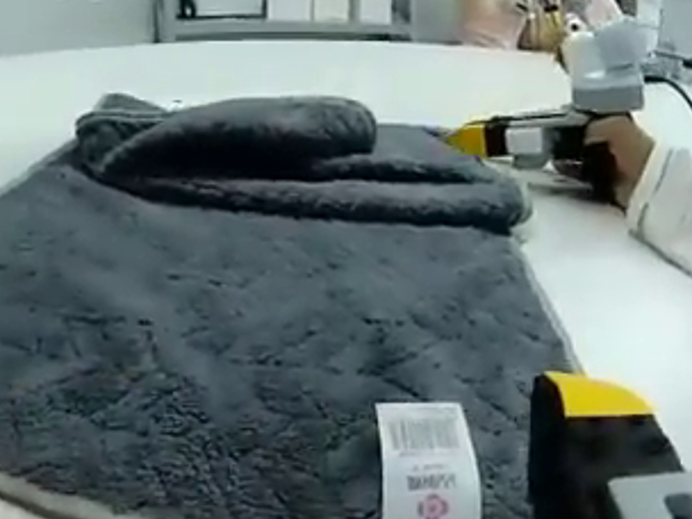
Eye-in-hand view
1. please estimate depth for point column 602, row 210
approximately 35.2 centimetres
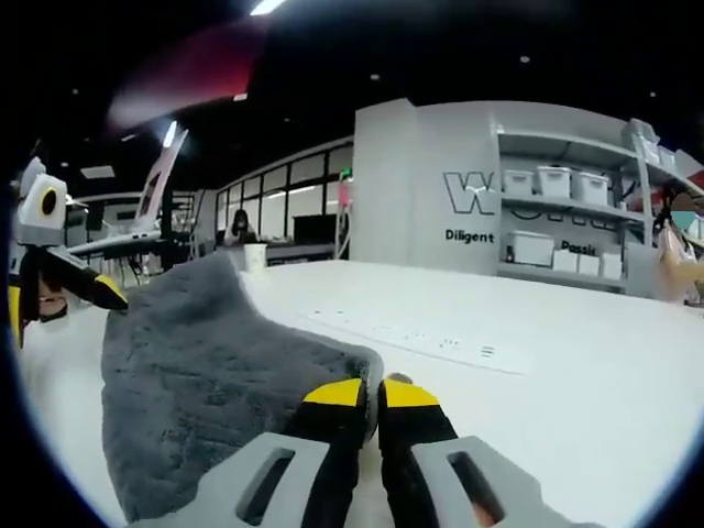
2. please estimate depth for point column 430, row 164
approximately 236.1 centimetres
